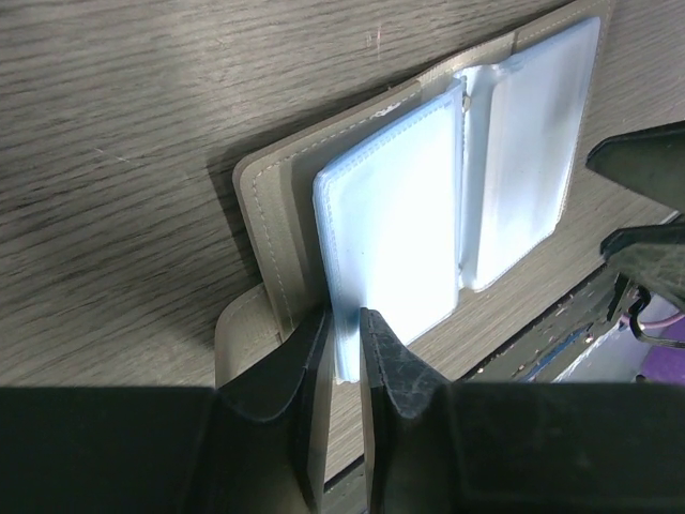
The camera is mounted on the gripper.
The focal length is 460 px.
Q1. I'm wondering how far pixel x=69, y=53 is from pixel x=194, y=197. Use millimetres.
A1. 37

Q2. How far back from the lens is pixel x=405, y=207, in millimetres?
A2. 142

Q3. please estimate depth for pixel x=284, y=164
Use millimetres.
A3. 113

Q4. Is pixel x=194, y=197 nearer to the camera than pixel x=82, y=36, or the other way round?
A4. pixel x=82, y=36

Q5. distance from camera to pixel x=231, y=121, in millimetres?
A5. 104

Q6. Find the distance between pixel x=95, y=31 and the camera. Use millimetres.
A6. 80

